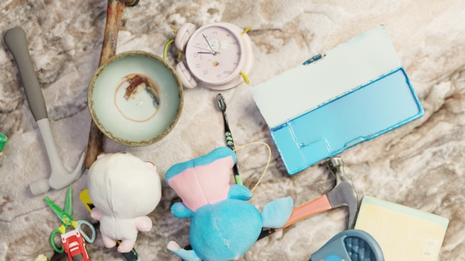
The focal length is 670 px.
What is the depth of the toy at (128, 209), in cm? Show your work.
Edge pixels: (124, 152), (124, 253)
True size across the line of sight ≈ 17.7 cm
Apparent size = 253 - 152 = 101 px
Depth = focal length × true size / apparent size = 670 × 17.7 / 101 = 117.4 cm
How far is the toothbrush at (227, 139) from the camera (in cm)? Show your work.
Edge pixels: (219, 94), (240, 184)
True size across the line of sight ≈ 16.3 cm
Apparent size = √((240 - 219)² + (184 - 94)²) = 92 px
Depth = focal length × true size / apparent size = 670 × 16.3 / 92 = 118.7 cm
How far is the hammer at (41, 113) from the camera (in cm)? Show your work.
Edge pixels: (19, 27), (47, 192)
True size across the line of sight ≈ 31.0 cm
Apparent size = √((47 - 19)² + (192 - 27)²) = 167 px
Depth = focal length × true size / apparent size = 670 × 31.0 / 167 = 124.4 cm
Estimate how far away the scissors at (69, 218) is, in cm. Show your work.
Edge pixels: (68, 187), (88, 242)
True size across the line of sight ≈ 10.9 cm
Apparent size = √((88 - 68)² + (242 - 187)²) = 59 px
Depth = focal length × true size / apparent size = 670 × 10.9 / 59 = 123.8 cm
